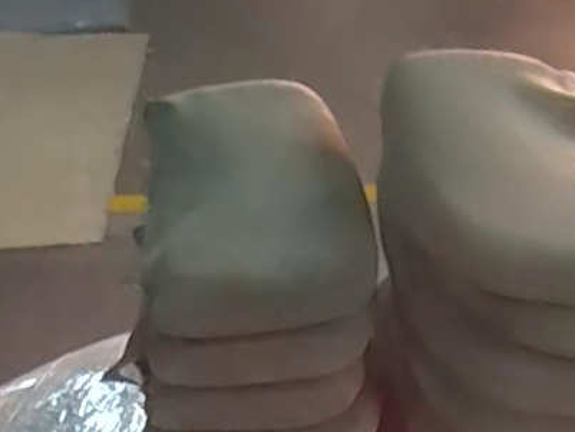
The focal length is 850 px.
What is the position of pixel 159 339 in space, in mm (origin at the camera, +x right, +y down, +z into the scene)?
(-107, 103, 709)

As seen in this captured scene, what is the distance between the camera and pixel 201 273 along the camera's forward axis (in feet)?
2.201

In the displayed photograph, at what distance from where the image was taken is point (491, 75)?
3.091ft

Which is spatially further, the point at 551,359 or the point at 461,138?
the point at 461,138

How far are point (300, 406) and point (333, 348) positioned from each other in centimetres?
6.2

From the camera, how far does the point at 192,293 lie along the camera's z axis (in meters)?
0.673

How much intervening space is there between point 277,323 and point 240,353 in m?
0.041

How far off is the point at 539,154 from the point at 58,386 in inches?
26.10

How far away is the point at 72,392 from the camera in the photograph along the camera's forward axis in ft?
3.565

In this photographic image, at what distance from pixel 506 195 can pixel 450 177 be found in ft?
0.214

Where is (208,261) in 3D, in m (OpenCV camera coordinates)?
(-0.063, 0.036, 0.672)

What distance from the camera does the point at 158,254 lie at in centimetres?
74.4

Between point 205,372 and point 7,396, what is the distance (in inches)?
19.45

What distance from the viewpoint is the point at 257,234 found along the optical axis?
2.402 feet

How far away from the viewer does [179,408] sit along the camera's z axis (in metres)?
0.736

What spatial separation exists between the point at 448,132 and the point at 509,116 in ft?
0.229

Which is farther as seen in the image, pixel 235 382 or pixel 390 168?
pixel 390 168

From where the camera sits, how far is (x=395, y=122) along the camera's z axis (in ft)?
3.241

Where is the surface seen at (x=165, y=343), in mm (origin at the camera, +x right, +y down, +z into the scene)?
(-101, 106, 702)

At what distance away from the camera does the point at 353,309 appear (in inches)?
28.63

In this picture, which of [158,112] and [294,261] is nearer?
[294,261]
